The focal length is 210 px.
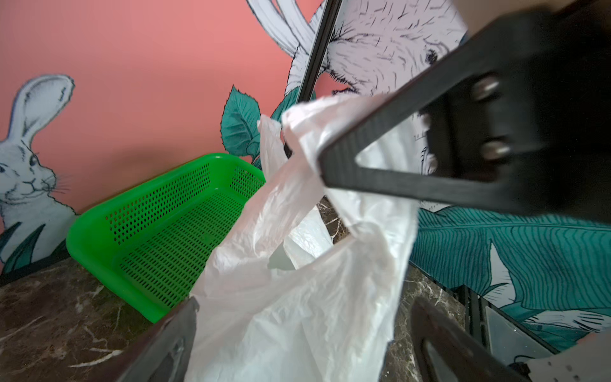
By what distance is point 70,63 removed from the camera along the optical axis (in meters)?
0.301

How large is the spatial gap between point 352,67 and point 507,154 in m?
0.680

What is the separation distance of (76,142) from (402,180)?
487 mm

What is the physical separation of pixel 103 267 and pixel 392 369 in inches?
20.62

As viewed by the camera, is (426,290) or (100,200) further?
(426,290)

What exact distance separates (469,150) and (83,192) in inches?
21.80

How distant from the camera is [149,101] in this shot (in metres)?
0.404

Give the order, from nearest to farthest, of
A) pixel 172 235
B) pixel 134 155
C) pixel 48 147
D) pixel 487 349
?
pixel 48 147, pixel 134 155, pixel 172 235, pixel 487 349

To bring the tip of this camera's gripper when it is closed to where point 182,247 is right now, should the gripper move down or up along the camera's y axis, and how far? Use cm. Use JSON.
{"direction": "down", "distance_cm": 7.5}

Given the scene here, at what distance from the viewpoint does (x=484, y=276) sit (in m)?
0.623

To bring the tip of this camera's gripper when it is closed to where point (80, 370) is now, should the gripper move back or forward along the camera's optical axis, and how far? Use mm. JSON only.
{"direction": "forward", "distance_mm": 195}

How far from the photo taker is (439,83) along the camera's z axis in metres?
0.079

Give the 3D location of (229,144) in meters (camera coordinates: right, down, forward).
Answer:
(-0.207, -0.112, 0.633)

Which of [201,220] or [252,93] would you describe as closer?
[201,220]

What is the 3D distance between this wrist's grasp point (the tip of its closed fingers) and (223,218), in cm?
49.9

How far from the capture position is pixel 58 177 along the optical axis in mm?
351

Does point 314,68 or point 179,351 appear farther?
point 314,68

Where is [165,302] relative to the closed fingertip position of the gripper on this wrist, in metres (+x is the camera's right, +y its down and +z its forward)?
(-0.238, 0.144, 0.284)

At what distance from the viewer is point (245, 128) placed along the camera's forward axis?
0.651 m

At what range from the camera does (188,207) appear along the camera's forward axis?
538 mm

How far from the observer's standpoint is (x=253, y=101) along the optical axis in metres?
0.616

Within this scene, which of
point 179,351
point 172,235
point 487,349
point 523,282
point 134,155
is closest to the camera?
point 179,351

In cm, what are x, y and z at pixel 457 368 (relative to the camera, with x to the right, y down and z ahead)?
(5.0, 5.4, 6.8)

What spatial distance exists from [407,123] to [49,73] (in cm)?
44.9

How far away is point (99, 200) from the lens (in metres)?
0.418

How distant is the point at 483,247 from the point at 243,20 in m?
0.824

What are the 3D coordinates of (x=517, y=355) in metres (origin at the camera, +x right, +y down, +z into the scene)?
(0.544, 0.398, 0.535)
